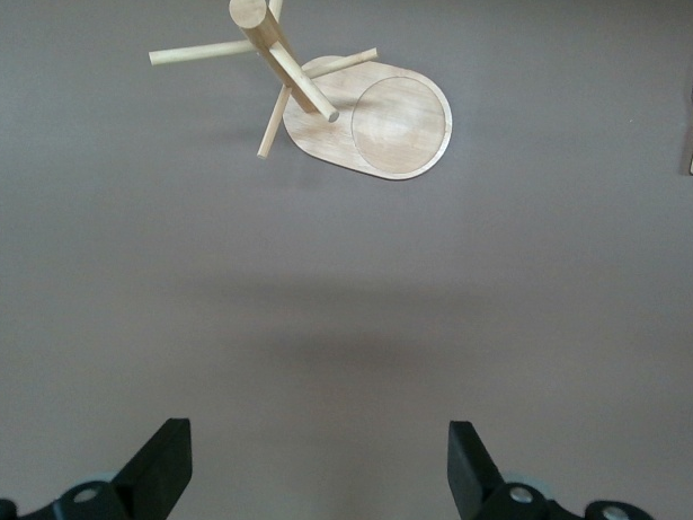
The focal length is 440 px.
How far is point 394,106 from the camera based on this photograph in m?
0.55

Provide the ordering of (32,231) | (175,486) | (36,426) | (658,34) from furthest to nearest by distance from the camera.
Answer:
(36,426), (32,231), (658,34), (175,486)

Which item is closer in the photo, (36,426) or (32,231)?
(32,231)

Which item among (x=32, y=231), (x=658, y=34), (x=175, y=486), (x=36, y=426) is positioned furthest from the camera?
(x=36, y=426)

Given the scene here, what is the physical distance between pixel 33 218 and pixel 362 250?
1.500 feet

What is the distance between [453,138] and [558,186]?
15.1 cm

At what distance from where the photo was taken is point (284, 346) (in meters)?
0.61

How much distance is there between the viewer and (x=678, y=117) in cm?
54.7

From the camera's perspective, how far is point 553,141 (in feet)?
1.83

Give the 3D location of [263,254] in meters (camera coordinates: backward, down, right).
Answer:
(-0.596, -0.008, -0.113)

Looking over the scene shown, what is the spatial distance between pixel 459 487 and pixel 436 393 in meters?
0.50

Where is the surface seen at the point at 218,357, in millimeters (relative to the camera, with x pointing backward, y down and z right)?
(-620, 138, -183)

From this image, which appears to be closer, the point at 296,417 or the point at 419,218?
the point at 419,218

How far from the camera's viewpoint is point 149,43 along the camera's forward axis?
56.3 centimetres

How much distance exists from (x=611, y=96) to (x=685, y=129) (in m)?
0.10

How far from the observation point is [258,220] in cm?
59.0

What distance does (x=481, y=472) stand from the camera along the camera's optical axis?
115 millimetres

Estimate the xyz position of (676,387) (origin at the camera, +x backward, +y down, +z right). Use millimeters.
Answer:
(-597, 177, 459)

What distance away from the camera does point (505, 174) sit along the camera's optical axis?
1.860ft

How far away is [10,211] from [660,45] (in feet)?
2.88

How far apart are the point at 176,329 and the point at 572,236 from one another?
558mm

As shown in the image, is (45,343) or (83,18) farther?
(45,343)

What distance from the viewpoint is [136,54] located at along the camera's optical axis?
1.856 feet
